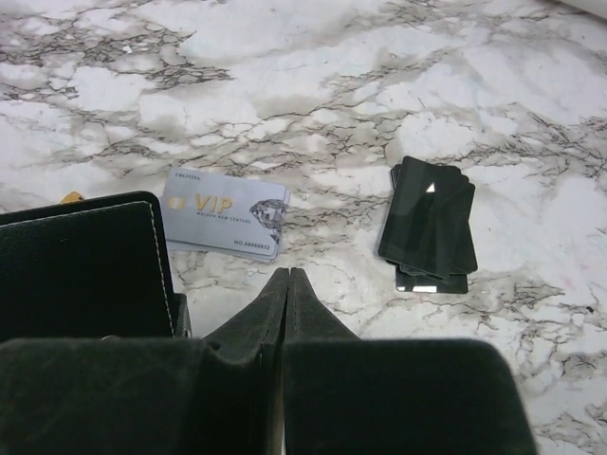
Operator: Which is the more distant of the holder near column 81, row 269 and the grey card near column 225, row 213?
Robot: The grey card sits farther back.
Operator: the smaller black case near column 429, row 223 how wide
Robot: That'd be about 6.7 centimetres.
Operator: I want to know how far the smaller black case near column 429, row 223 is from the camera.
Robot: Its depth is about 27.6 centimetres.
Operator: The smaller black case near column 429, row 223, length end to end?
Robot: I'd put the smaller black case near column 429, row 223 at 9.8 centimetres.
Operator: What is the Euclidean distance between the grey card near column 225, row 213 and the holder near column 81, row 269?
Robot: Best guess: 15.3 centimetres.
